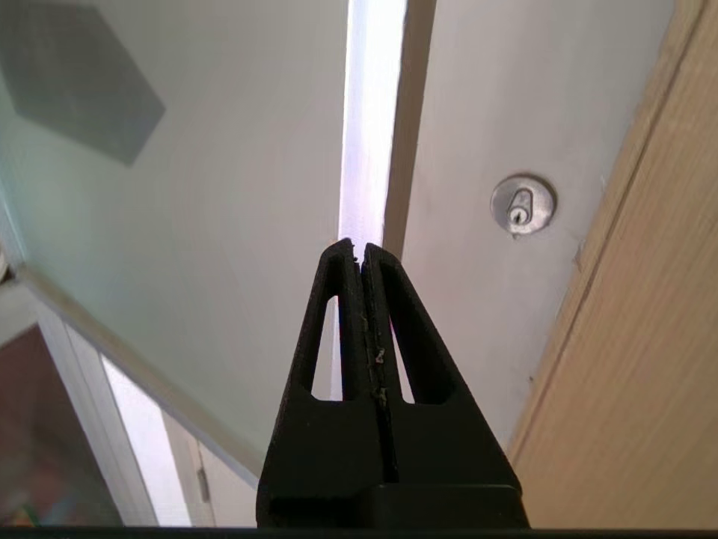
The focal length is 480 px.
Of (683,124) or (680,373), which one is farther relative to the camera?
(680,373)

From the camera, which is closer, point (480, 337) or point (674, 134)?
point (674, 134)

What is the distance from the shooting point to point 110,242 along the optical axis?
0.456 m

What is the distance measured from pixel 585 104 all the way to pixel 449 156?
10.1 centimetres

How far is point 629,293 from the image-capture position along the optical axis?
229mm

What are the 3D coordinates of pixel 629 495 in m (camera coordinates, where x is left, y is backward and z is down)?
(-0.151, -0.284, 0.127)

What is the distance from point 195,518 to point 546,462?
3.178 feet

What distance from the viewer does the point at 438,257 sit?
0.446 metres

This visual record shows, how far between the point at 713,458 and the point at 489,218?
0.214m

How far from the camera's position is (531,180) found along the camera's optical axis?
36.7cm

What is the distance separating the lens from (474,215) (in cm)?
40.6

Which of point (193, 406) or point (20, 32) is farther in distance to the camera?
point (193, 406)

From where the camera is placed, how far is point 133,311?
1.583ft

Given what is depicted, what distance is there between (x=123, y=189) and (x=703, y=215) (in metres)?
0.387

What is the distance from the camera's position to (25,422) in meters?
0.751

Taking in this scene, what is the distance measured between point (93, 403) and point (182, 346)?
56.7cm

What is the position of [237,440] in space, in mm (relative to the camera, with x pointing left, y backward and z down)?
(116, -455, 163)

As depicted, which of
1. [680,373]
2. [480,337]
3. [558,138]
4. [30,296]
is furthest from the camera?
[30,296]

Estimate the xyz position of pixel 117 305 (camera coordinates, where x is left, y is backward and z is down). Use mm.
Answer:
(261, -505, 38)

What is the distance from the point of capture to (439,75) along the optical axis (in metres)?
0.363

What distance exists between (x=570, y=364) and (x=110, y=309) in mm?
471

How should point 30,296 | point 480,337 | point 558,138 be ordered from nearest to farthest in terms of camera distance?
point 558,138, point 480,337, point 30,296

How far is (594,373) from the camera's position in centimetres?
25.9
